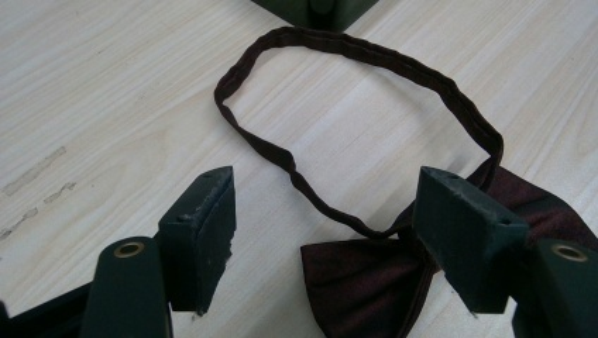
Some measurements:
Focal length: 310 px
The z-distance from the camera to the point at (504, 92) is 18.0 cm.
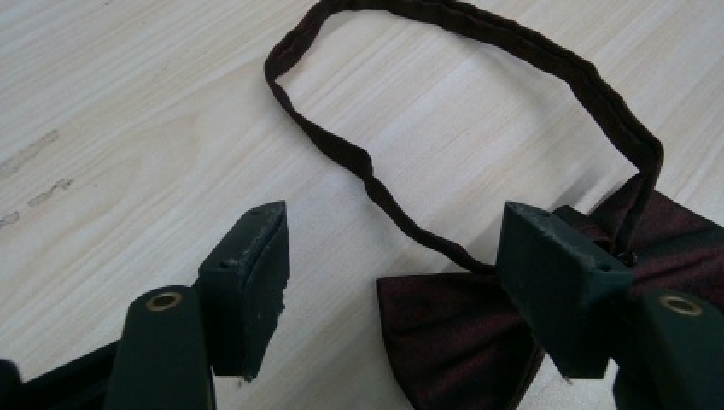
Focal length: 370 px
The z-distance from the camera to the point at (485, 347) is 11.7 cm.
